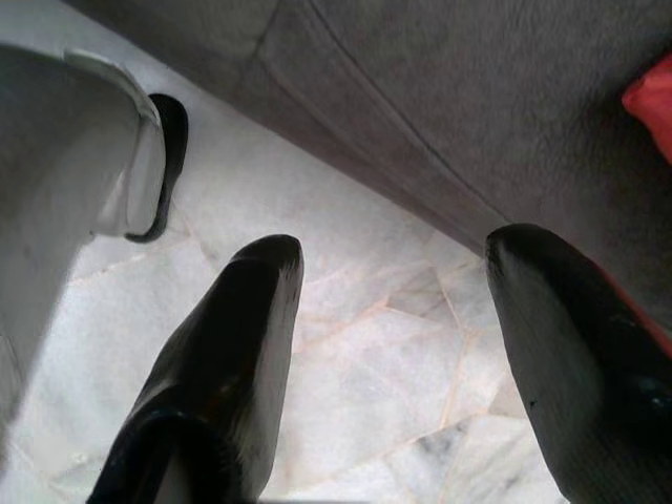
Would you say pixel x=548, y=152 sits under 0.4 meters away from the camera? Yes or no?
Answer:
yes
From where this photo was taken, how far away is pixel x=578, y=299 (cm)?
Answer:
roughly 6.6 centimeters
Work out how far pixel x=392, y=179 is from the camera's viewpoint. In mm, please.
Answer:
roughly 295 millimeters
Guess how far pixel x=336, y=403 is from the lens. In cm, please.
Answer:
roughly 74.3 centimeters
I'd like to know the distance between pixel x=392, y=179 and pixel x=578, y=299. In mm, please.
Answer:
roughly 235 millimeters
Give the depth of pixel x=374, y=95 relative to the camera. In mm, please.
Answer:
roughly 233 millimeters
